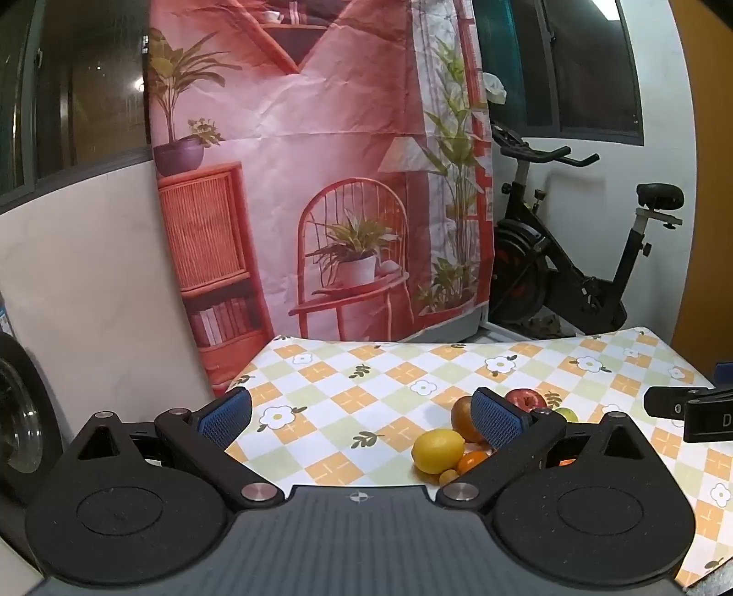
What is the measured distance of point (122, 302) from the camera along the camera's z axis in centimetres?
93.4

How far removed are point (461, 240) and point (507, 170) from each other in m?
0.459

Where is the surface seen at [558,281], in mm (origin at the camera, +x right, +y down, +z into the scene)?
(859, -123, 1309)

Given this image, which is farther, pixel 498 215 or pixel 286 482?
pixel 498 215

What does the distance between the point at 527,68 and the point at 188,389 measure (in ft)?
7.578

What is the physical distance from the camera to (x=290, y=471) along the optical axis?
405 mm

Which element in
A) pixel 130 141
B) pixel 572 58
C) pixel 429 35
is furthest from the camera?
pixel 572 58

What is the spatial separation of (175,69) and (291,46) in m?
0.326

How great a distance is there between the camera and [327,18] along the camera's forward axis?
0.743 metres

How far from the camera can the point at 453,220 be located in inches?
49.87

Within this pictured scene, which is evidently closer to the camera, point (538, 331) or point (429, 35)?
point (429, 35)

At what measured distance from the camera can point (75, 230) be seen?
0.781 meters

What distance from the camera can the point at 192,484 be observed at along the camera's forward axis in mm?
57

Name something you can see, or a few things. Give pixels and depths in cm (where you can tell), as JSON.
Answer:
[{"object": "brownish apple", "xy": [462, 418]}, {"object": "lemon", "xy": [438, 450], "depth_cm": 36.3}]

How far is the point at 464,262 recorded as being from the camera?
136.4cm

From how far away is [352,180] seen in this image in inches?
38.30

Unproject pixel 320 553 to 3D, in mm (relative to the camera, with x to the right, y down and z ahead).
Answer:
(-6, 38, 44)

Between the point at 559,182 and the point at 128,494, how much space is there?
1822mm
